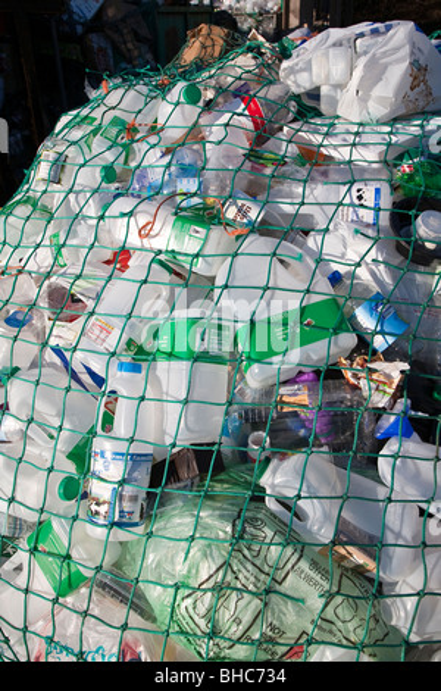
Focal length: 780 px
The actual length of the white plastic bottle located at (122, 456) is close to 23.9cm.
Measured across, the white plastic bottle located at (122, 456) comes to 8.2cm.
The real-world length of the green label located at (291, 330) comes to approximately 15.2cm.
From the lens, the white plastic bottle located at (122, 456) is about 104.9cm away.
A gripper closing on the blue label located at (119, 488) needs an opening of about 9.6cm.
